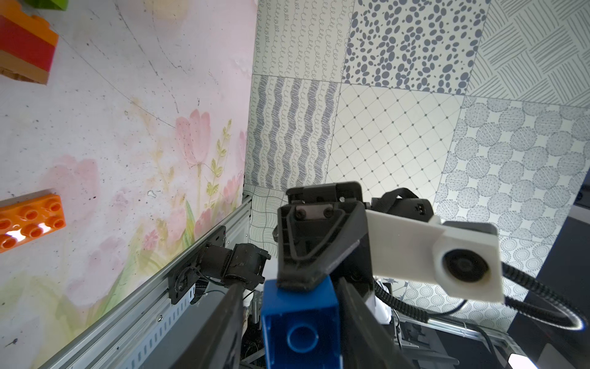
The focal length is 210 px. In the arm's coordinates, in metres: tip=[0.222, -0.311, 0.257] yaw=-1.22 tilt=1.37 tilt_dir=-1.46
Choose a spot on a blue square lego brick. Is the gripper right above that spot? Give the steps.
Blue square lego brick: at (300, 315)
Where the gripper would land: left of the image
Offset right in the image ~ -0.010 m (measured parallel to the ground, though from here the point appears right of the landing spot)
Offset up in the image ~ 0.010 m
Image right, in the arm's axes = (cos(yaw), sin(yaw)) = (cos(-1.22), sin(-1.22)) = (0.344, -0.939)
Image up, in the arm's axes = (-sin(yaw), cos(yaw)) = (0.939, 0.344)
Move = offset right * image right + offset up * image up = -0.010 * (0.344, -0.939) + 0.010 * (0.939, 0.344) = (0.006, 0.013) m
Goal = tip + move = (0.222, -0.311) + (0.006, 0.013) = (0.228, -0.298) m
Distance to move = sqrt(0.006**2 + 0.013**2) = 0.014 m
Lined up (within 0.02 m)? 0.014 < 0.02, so yes
